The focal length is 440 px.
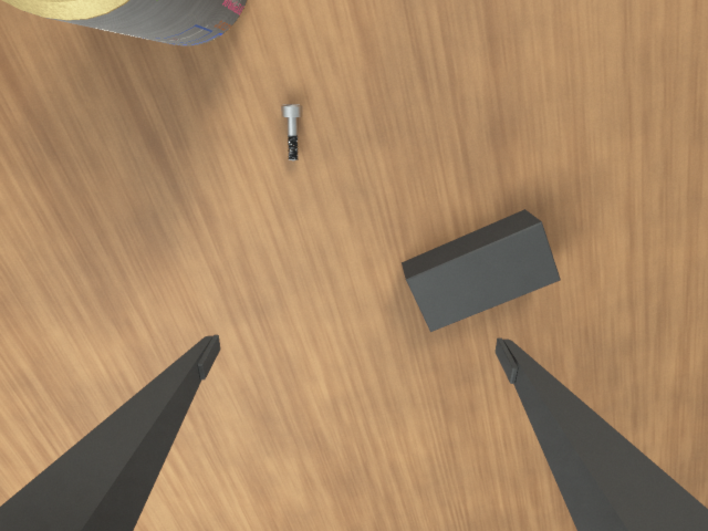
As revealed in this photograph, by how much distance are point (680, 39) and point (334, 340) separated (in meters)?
0.260

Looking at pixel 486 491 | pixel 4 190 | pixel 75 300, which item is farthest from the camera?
pixel 486 491

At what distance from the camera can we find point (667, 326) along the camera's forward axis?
29.6cm

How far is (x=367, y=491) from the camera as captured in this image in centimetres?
35.5

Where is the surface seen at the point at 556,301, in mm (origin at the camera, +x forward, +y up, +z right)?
(289, -24, 133)

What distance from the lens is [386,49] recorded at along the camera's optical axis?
23.1 cm

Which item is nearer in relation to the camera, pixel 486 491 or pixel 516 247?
pixel 516 247

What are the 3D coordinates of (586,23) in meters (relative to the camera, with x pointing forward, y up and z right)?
(0.227, 0.125, 0.120)

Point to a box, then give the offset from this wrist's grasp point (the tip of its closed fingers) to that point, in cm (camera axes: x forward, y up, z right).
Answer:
(481, 270), offset (11.8, 2.1, 7.2)

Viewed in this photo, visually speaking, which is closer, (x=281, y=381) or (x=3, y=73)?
(x=3, y=73)

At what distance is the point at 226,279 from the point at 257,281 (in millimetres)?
20

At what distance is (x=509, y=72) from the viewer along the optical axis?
0.236 meters

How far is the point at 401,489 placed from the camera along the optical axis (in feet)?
1.161

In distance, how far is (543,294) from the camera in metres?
0.287

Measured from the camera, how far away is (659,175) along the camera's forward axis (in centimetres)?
25.7

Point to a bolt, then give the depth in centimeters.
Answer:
(292,127), 23.8 centimeters

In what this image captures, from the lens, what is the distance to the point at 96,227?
26.9 cm

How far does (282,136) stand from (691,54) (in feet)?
0.732

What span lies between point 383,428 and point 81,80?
29.4cm
